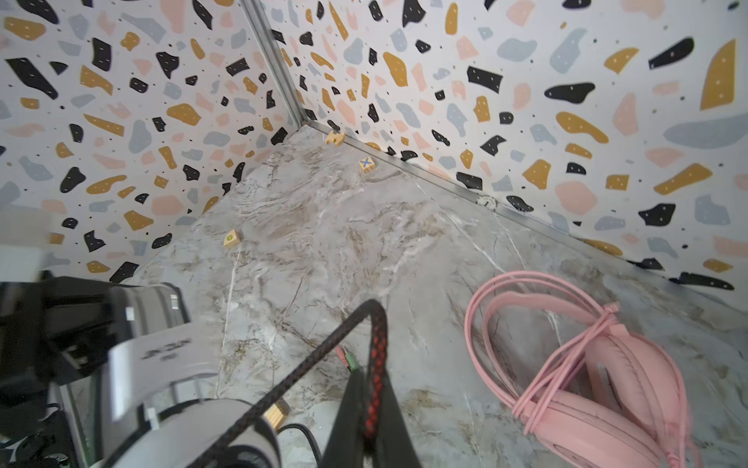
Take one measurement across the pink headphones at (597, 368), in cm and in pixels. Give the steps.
Real size ≈ 15.0 cm
Edges: (534, 433), (633, 333)
Size in pixels = √((633 - 534)² + (433 - 333)²) = 141 px
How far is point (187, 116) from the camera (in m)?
0.593
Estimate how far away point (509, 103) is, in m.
0.381
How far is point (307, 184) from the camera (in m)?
0.622
